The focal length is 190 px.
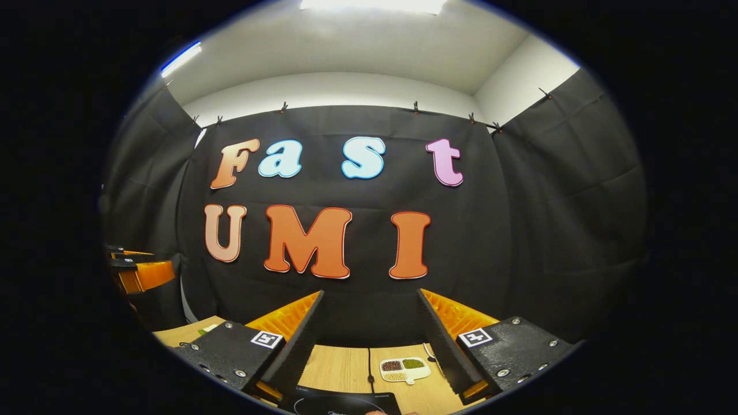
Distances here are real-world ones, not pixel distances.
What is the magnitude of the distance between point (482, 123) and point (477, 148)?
0.267m

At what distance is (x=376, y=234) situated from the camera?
2.120 feet

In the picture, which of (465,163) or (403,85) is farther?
(403,85)

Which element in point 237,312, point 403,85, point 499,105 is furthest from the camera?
point 403,85

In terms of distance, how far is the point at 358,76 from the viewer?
4.680 ft

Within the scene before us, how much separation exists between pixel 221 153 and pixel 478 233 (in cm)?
133.6

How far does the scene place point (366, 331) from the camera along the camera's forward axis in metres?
0.575

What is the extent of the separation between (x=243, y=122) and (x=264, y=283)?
1.002 metres

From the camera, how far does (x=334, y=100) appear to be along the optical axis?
131.6 centimetres

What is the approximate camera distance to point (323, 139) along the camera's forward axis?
744 millimetres

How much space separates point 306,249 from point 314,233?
0.072 metres

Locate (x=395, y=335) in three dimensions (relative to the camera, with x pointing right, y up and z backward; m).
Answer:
(0.101, -0.557, -0.577)

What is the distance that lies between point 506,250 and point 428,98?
1666 mm

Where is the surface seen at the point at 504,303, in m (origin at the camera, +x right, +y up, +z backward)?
(0.622, -0.479, -0.577)

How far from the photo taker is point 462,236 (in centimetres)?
65.9

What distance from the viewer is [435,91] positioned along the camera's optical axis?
4.844 feet

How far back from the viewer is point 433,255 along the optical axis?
640 millimetres

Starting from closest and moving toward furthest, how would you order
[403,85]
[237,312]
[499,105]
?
[237,312] < [499,105] < [403,85]

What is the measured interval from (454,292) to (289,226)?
693mm

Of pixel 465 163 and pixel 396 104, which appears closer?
pixel 465 163

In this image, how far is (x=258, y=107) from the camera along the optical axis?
3.871 ft

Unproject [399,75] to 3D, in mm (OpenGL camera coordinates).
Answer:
(331, 1752, -1522)

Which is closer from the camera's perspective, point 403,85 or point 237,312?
point 237,312
